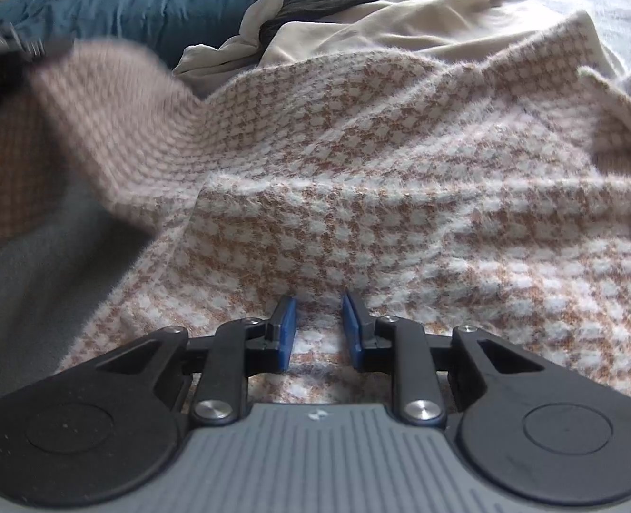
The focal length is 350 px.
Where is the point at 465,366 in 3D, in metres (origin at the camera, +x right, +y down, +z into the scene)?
(0.039, 0.029, 0.084)

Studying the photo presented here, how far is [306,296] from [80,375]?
0.373 ft

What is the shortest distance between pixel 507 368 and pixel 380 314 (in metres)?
0.079

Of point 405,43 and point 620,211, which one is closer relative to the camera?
point 620,211

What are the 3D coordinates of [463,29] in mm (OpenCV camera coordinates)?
(168, -254, 316)

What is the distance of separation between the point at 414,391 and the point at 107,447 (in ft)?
0.208

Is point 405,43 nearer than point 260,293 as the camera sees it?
No

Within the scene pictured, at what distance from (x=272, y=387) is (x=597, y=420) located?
0.382 ft

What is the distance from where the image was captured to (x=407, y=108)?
0.730 ft

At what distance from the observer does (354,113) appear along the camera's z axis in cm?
24.1

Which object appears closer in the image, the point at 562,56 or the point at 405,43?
the point at 562,56

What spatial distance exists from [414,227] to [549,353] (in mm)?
90

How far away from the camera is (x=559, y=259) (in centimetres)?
13.7

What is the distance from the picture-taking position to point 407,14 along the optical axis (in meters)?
0.317

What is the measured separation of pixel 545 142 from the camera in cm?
17.6

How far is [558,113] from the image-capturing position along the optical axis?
18.2cm

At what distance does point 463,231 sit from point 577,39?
21.6 centimetres

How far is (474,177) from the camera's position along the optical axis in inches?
7.15

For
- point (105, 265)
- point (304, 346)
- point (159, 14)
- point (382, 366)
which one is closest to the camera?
point (382, 366)

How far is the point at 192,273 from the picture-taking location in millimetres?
177

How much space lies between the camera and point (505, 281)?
13.4 cm

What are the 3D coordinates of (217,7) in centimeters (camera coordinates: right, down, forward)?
(-19.2, -47.7, 54.5)

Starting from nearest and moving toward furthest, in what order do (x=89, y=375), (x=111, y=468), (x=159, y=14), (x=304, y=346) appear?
(x=111, y=468), (x=89, y=375), (x=304, y=346), (x=159, y=14)
